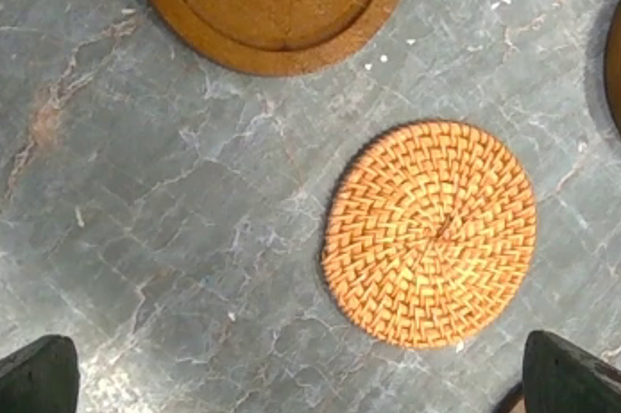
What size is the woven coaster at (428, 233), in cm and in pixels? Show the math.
Real size ~ 9.8 cm
Edge pixels: (428, 120), (428, 347)
Apparent size = 347 - 120 = 227 px
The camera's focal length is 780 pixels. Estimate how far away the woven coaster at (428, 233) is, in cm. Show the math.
Distance = focal length * real size / apparent size = 780 * 9.8 / 227 = 33.7 cm
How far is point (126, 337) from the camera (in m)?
0.31
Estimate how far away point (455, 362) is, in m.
0.35
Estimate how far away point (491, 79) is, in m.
0.33
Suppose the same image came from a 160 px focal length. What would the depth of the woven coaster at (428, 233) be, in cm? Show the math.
Distance = focal length * real size / apparent size = 160 * 9.8 / 227 = 6.9 cm
